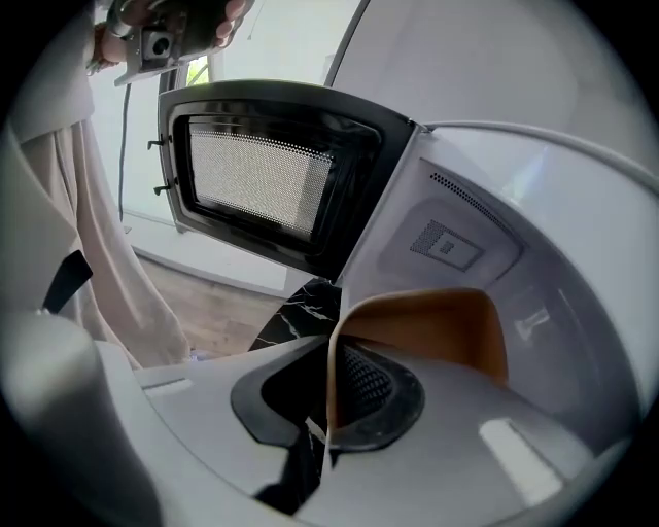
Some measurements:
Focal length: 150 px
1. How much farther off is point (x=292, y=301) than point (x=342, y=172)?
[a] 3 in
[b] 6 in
[a]
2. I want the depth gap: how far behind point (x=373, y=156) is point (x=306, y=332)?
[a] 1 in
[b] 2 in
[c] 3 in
[c]
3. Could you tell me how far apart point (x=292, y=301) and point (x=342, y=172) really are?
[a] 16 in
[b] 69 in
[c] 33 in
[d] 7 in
[d]
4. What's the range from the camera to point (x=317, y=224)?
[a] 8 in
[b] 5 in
[a]
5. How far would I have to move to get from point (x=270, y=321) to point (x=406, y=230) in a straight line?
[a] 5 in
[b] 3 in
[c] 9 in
[c]
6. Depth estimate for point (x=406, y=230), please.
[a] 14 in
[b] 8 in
[b]
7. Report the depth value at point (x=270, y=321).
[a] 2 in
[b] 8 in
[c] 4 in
[b]
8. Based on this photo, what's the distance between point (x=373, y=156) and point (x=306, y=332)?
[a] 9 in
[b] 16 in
[a]
